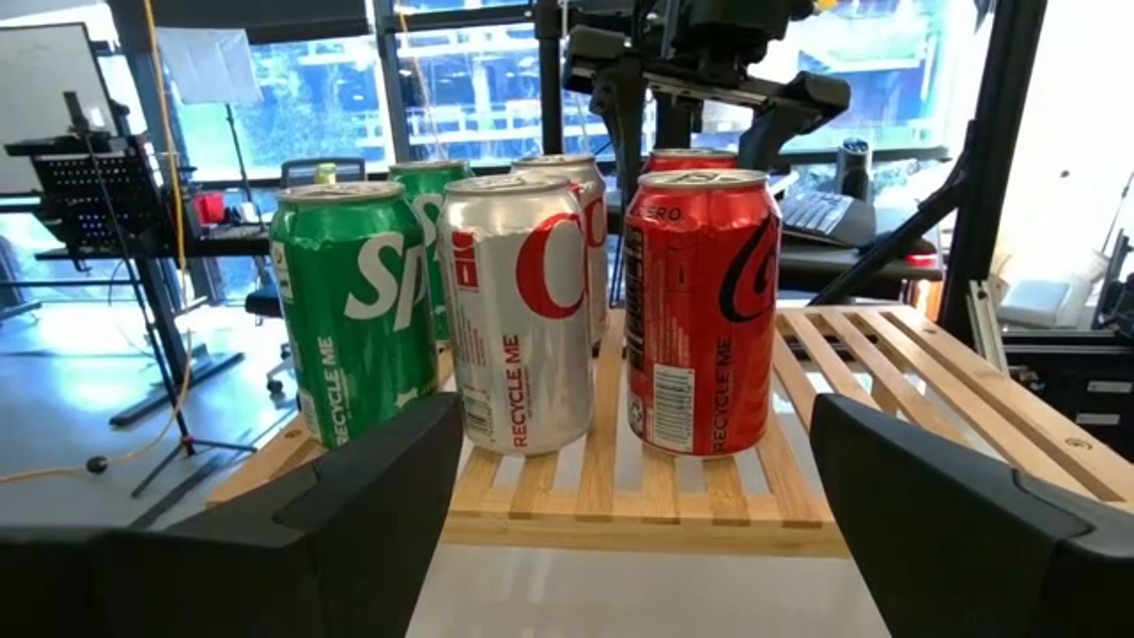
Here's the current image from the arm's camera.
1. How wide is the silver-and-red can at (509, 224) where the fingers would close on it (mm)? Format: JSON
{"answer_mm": 58}
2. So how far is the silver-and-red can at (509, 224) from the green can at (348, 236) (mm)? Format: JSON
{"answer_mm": 67}
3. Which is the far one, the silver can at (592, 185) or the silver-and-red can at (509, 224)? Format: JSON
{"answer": "silver can"}
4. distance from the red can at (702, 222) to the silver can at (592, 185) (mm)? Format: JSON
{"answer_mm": 151}
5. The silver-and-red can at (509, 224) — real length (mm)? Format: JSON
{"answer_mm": 122}
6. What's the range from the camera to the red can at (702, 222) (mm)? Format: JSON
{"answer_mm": 218}
